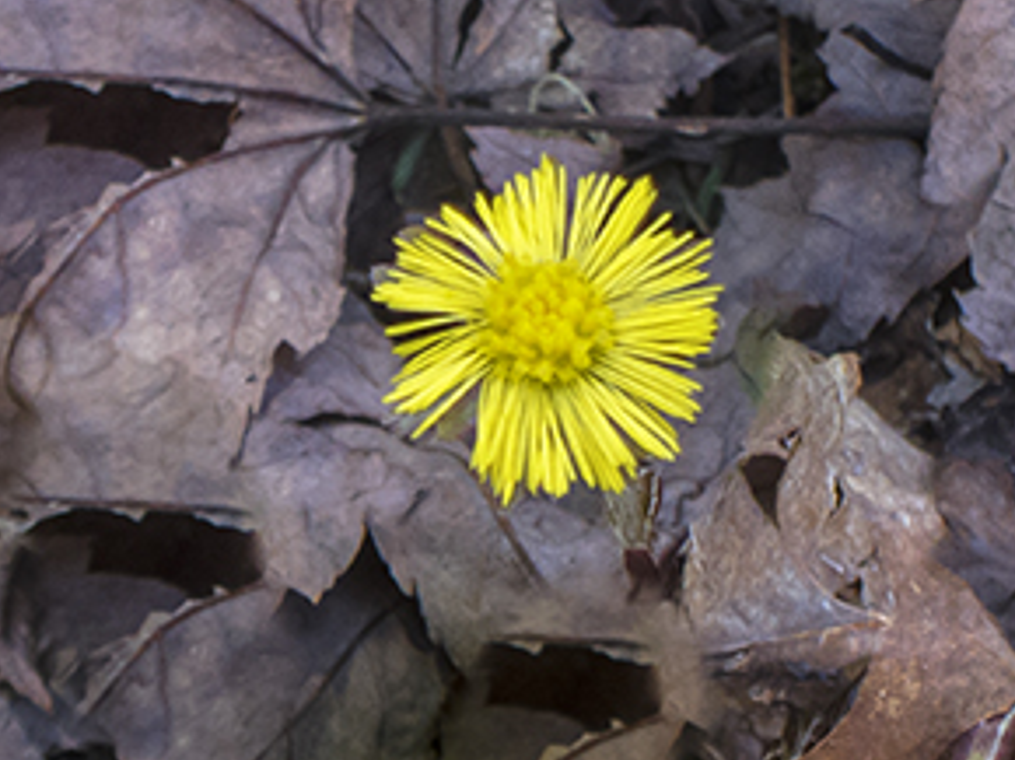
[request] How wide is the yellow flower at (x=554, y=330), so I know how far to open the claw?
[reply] Around 3 cm.
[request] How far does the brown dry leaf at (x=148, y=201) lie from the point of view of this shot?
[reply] Around 13 cm.
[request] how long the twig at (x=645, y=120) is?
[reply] Around 5 cm.
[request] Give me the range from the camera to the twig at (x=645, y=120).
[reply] Around 14 cm.
